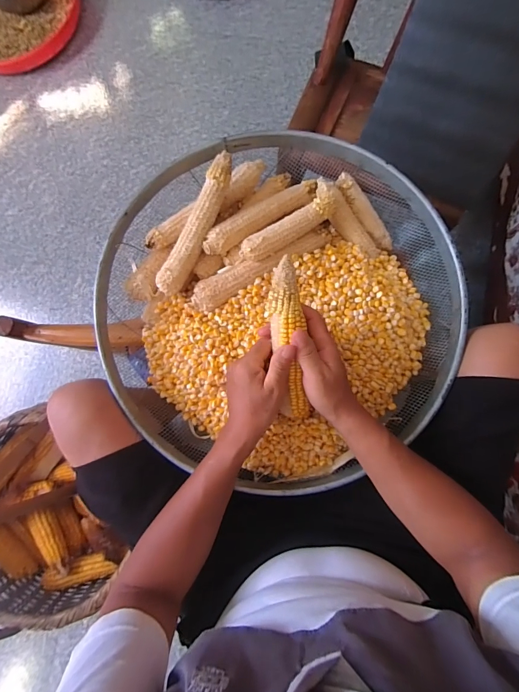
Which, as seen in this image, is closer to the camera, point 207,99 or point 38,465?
point 38,465

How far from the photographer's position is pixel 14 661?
32.86 inches

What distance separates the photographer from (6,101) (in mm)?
1061

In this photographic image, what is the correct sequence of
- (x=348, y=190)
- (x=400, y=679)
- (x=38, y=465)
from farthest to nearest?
(x=38, y=465) > (x=348, y=190) > (x=400, y=679)

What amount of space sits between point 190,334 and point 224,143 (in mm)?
285

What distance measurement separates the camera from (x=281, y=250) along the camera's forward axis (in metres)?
0.495

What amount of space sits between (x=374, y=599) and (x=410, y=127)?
28.33 inches

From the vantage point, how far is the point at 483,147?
1.960 feet

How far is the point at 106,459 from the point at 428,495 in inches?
15.35

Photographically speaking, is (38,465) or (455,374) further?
(38,465)

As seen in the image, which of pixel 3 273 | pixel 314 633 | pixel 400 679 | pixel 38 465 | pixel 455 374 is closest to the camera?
pixel 400 679

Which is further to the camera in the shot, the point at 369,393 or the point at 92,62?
the point at 92,62

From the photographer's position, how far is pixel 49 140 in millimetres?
1043

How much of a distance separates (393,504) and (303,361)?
0.692 feet

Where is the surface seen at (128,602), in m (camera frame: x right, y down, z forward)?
(-0.137, 0.270, 0.365)

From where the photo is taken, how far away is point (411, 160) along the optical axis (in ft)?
2.120

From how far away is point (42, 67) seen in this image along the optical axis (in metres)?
1.071

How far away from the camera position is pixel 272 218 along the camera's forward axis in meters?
0.516

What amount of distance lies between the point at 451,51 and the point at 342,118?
0.640 ft

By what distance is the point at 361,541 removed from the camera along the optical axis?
0.459 m

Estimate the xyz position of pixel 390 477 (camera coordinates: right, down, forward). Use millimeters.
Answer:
(155, 156, 411)

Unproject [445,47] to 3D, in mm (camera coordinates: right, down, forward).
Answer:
(298, -480, 557)

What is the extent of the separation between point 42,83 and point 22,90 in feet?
0.219
